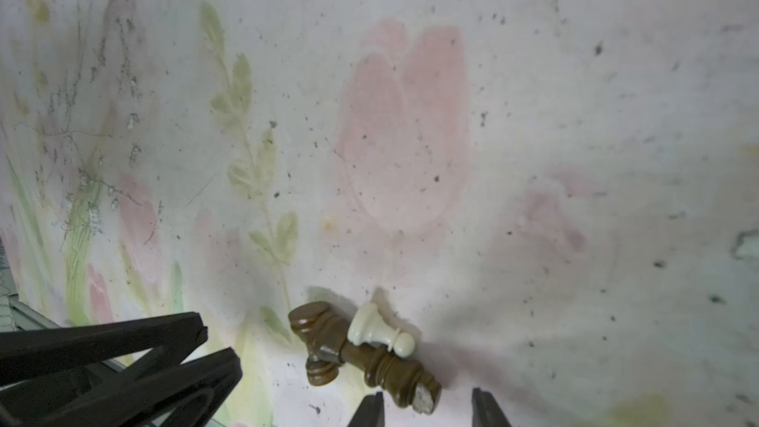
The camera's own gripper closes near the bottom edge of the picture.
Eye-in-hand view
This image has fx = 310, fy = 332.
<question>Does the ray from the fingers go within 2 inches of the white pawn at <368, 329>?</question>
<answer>yes</answer>
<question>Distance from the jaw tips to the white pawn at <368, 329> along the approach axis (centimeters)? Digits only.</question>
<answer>2.4</answer>
